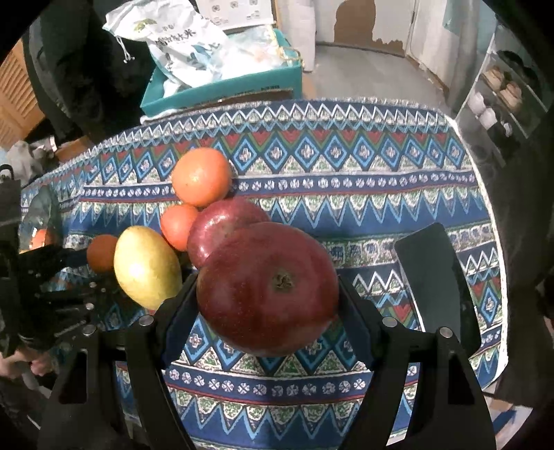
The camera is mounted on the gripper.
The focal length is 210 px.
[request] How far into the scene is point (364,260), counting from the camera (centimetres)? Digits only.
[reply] 19.0
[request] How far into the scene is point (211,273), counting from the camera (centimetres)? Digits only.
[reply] 9.0
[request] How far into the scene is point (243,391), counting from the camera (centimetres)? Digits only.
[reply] 14.2
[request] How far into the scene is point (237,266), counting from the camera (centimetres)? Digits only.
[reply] 8.3
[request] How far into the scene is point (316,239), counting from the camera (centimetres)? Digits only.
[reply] 20.6
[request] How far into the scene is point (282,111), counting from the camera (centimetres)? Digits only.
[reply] 23.8
